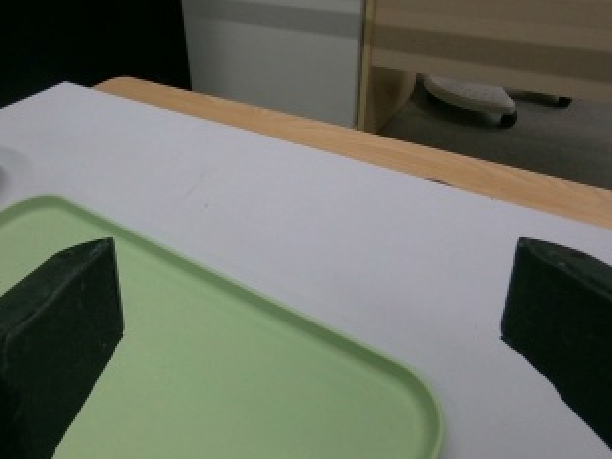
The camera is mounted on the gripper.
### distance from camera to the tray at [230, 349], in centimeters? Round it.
About 26 cm from the camera.

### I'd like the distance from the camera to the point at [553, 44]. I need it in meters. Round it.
Depth: 1.17 m.

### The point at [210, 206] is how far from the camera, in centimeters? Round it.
About 37 cm from the camera.

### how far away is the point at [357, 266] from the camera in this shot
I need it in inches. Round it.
It's roughly 12 in from the lens.

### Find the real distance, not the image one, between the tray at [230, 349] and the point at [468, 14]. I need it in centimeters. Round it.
About 127 cm, straight-line.

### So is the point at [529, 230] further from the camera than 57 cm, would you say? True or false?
False.

